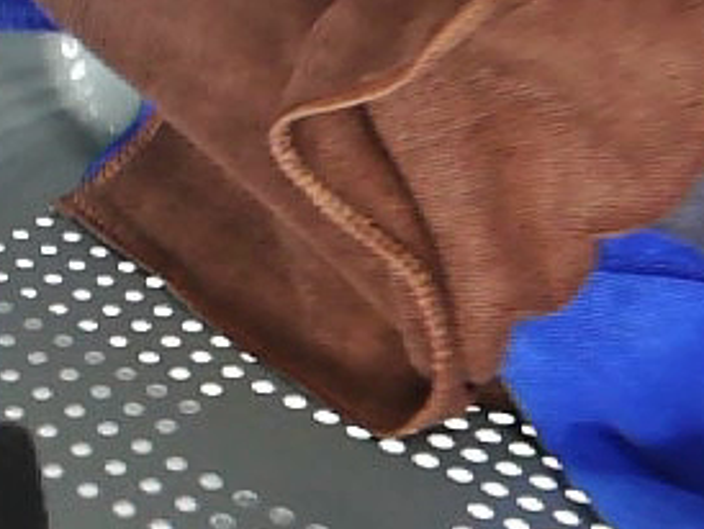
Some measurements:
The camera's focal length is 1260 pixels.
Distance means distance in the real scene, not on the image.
distance between the spot at [497, 391] and the spot at [14, 263]: 0.145 metres.
viewer distance to the spot at [209, 417]: 0.348 metres.
the spot at [497, 391] farther than the spot at [581, 199] by: 0.062 metres.
direct distance the spot at [8, 211]–the spot at [581, 199]: 0.191 metres.
